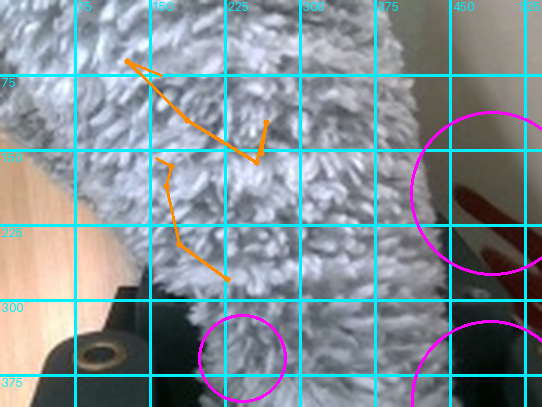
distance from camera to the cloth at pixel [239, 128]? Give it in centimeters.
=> The cloth at pixel [239, 128] sits about 7.1 centimeters away.
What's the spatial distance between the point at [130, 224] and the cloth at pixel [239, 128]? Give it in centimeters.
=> Roughly 1.8 centimeters.
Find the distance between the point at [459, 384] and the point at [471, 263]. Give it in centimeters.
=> That's roughly 1.7 centimeters.
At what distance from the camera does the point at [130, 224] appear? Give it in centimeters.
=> 7.6 centimeters.
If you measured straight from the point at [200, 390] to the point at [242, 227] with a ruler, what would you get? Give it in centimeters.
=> The distance is about 2.1 centimeters.
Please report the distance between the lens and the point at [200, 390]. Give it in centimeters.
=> It's roughly 7.8 centimeters from the lens.
